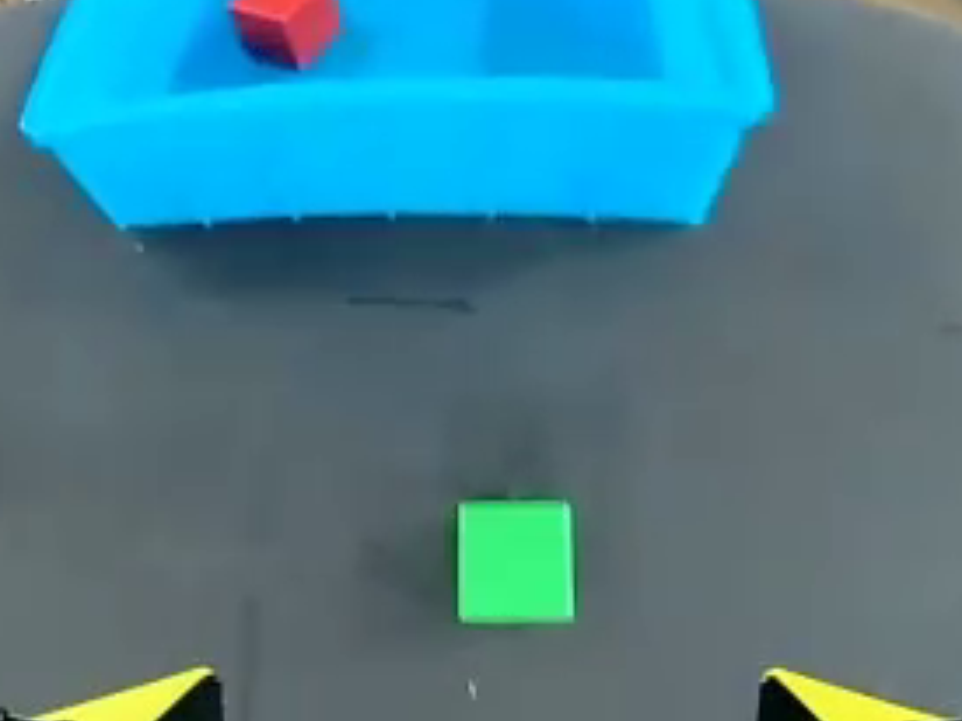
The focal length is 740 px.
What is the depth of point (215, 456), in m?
0.218
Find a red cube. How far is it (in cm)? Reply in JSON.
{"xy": [278, 8], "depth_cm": 23.4}
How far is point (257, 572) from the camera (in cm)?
20.9
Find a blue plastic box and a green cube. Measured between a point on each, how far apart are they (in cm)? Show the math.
Blue plastic box: pixel (397, 141), depth ≈ 20.2 cm
Green cube: pixel (519, 565), depth ≈ 18.4 cm
Difference across the image ≈ 12.3 cm
Depth difference = 20.2 − 18.4 = 1.8 cm
Straight-line distance = √(difference across the image² + depth difference²) = √(12.3² + 1.8²) = 12.4 cm
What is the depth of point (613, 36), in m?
0.270
